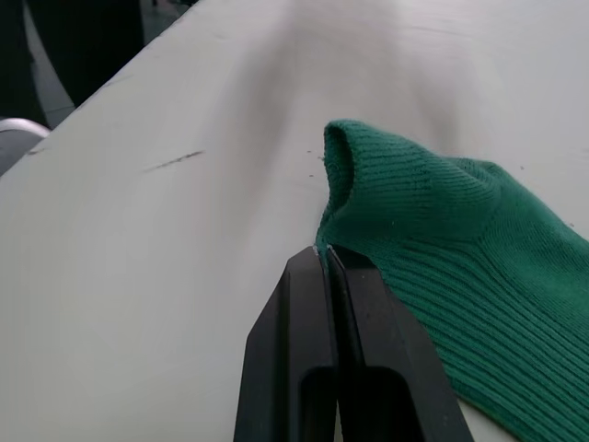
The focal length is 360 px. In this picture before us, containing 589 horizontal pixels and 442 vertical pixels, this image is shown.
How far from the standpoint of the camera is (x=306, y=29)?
0.736 feet

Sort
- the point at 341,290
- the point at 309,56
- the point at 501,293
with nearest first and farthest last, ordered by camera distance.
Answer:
the point at 341,290
the point at 501,293
the point at 309,56

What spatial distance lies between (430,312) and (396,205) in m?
0.031

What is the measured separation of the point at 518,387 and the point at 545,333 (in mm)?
19

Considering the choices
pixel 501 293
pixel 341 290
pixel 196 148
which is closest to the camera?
pixel 341 290

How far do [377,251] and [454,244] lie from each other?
0.024 metres

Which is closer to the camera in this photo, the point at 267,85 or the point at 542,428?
the point at 542,428

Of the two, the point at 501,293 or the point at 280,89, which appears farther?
the point at 280,89

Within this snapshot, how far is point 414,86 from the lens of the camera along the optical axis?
20.9 centimetres

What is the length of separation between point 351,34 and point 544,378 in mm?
214

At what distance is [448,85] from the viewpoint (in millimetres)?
214

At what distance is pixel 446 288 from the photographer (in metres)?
0.103

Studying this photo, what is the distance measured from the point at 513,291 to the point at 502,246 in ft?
0.047

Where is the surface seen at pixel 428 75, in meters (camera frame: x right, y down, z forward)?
(0.081, -0.088, 0.217)

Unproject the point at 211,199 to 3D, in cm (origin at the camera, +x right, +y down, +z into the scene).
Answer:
(-3.1, -0.8, 13.4)

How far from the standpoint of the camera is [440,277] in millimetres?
104

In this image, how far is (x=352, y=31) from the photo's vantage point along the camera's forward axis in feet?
0.763

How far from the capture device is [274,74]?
0.191 m

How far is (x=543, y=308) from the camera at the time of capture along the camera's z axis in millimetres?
105

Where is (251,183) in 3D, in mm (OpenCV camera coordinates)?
(-17, -14, 142)

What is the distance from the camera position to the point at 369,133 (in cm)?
9.1

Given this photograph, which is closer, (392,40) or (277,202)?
(277,202)
